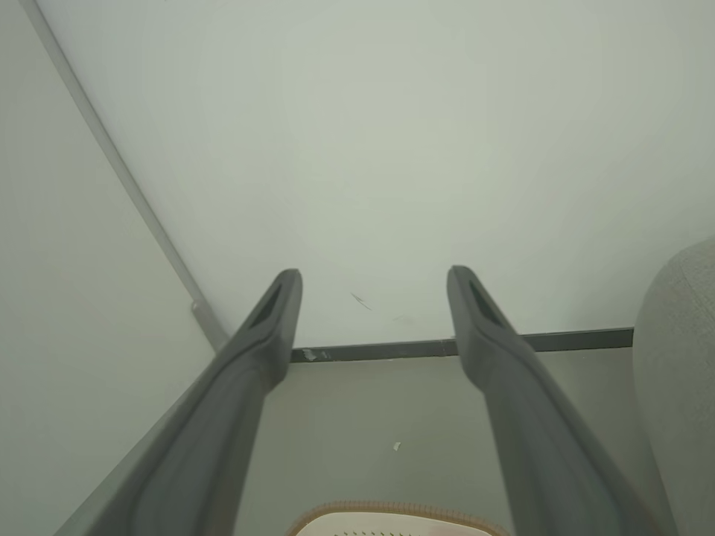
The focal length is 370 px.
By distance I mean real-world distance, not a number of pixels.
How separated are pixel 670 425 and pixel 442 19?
0.559 metres

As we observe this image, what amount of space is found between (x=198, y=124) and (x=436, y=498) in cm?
79.6

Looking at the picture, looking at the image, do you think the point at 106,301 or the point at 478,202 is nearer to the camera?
the point at 478,202

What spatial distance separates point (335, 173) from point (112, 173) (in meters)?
0.531

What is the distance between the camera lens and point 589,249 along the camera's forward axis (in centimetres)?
61.9

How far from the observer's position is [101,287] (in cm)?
77.4

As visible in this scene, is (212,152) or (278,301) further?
(212,152)

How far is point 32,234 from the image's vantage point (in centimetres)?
67.3

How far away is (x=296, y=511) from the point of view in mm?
642

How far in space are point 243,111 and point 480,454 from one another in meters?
0.739

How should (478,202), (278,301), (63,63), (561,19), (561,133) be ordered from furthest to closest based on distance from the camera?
(63,63) > (478,202) > (561,133) > (561,19) > (278,301)

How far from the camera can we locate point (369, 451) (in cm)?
70.3

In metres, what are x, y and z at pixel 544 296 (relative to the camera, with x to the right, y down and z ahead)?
(0.350, 0.053, 0.689)

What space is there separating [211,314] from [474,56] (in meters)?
0.850

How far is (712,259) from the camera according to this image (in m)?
0.352

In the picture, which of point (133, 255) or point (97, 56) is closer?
point (97, 56)

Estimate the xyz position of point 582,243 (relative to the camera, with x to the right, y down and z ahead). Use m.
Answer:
(0.377, -0.042, 0.618)

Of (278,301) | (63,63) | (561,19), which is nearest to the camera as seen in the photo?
(278,301)

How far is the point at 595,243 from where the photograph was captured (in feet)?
2.008

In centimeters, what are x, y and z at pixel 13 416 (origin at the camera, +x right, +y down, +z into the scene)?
(-59.9, 25.9, 61.7)

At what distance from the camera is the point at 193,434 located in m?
0.065

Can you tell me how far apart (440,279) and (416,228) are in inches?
4.72

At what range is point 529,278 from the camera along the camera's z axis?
68.0 cm
